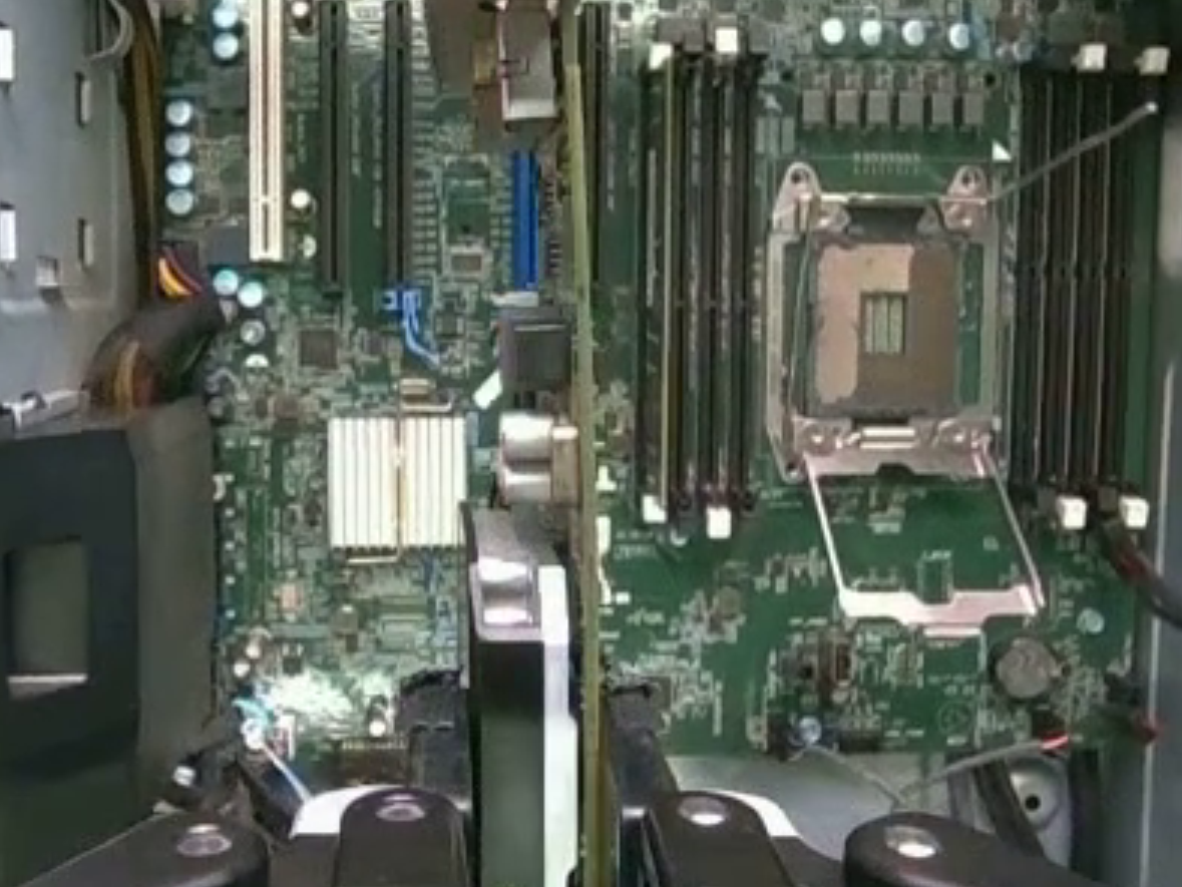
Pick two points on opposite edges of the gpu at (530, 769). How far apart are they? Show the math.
Real size ≈ 1.2 cm
Endpoints: (472, 773), (580, 767)
Size in pixels = sqrt((580 - 472)^2 + (773 - 767)^2) = 108 px
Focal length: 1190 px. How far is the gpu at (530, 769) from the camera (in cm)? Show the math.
Depth = focal length * real size / size in pixels = 1190 * 1.2 / 108 = 13.2 cm
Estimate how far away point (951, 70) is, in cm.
37.7
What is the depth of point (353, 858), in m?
0.099
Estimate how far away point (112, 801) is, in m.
0.266
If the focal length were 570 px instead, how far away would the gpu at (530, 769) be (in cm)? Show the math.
Depth = focal length * real size / size in pixels = 570 * 1.2 / 108 = 6.3 cm
